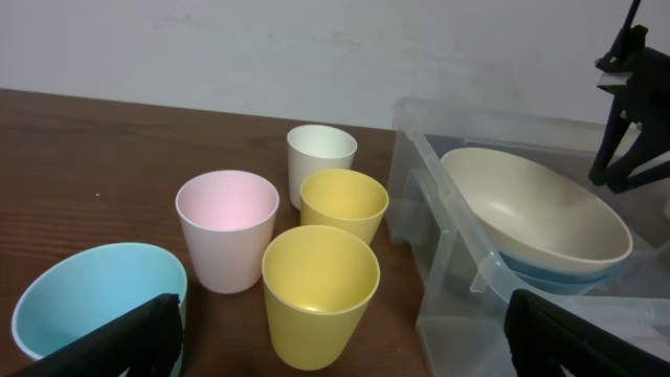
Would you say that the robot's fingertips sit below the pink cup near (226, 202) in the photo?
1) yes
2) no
1) yes
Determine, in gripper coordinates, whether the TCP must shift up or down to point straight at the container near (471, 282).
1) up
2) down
2) down
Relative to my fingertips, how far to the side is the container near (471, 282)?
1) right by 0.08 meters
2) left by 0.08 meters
1) right by 0.08 meters
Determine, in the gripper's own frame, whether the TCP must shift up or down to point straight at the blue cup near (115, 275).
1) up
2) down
2) down
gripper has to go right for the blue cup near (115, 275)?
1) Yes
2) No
2) No
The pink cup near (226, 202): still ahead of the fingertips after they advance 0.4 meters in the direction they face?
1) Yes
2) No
2) No
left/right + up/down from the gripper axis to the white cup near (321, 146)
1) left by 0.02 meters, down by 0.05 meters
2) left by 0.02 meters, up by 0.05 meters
1) left by 0.02 meters, down by 0.05 meters
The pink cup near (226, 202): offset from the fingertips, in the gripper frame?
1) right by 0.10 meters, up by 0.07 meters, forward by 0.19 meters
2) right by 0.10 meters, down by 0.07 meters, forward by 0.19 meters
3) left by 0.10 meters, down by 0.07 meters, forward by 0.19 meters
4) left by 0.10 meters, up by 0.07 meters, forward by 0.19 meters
3) left by 0.10 meters, down by 0.07 meters, forward by 0.19 meters
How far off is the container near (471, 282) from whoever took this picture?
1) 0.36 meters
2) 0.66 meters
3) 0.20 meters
3) 0.20 meters
